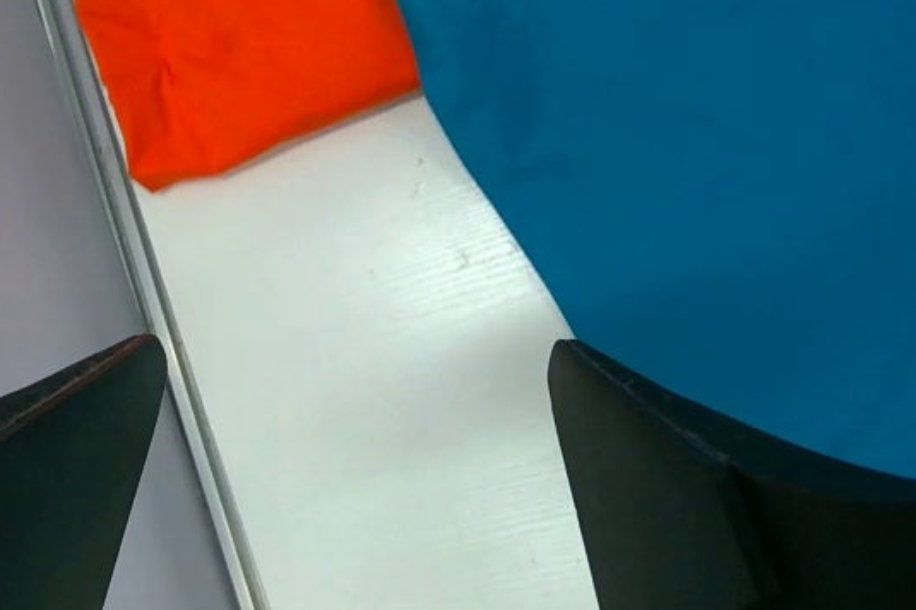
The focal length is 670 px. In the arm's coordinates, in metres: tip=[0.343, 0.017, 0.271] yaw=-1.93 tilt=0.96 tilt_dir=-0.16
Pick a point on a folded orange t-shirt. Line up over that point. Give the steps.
Folded orange t-shirt: at (235, 7)
Going straight down, the gripper lands at: (492, 326)
Error right in the image ≈ -0.152 m
Error up in the image ≈ 0.197 m
Image right, in the arm's axes = (cos(yaw), sin(yaw)) = (cos(-1.93), sin(-1.93)) = (-0.352, -0.936)
Image up, in the arm's axes = (-sin(yaw), cos(yaw)) = (0.936, -0.352)
Move = error right × image right + error up × image up = -0.152 × (-0.352, -0.936) + 0.197 × (0.936, -0.352) = (0.238, 0.073) m
Goal = tip + move = (0.343, 0.017) + (0.238, 0.073) = (0.581, 0.090) m
Length of the move = √(0.238² + 0.073²) = 0.249 m
Lined up to begin with (within 0.02 m)? 0.249 ≥ 0.02, so no
